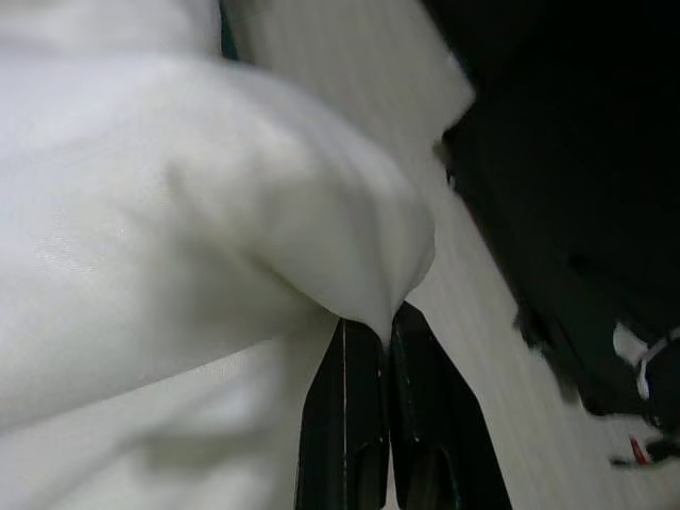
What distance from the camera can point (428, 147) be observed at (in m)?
0.857

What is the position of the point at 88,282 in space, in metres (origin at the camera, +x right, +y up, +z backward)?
(-0.051, -0.006, -0.087)

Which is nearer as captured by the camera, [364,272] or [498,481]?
[498,481]

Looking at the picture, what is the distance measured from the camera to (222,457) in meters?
0.104

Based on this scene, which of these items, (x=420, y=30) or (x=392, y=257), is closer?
(x=392, y=257)

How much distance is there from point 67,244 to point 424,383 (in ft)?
0.247

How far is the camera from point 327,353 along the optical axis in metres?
0.081

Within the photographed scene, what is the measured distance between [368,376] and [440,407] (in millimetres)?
13

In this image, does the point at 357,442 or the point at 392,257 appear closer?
the point at 357,442

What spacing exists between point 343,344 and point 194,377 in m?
0.042

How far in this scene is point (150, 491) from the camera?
104 mm

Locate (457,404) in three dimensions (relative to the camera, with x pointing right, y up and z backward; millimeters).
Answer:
(20, -26, -73)

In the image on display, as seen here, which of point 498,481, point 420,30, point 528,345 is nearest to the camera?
point 498,481

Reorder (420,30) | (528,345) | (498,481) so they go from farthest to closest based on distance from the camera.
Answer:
(420,30) > (528,345) > (498,481)

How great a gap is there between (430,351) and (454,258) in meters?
0.722

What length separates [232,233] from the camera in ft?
0.294

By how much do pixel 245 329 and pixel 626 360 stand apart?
0.548 meters

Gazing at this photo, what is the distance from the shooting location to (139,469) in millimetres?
103

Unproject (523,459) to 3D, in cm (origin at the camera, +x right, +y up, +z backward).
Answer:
(28.1, -32.3, -65.9)

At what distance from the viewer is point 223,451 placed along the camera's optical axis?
0.341 ft

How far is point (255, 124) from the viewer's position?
0.093 meters

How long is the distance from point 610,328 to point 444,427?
0.542m

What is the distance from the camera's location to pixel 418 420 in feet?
0.222
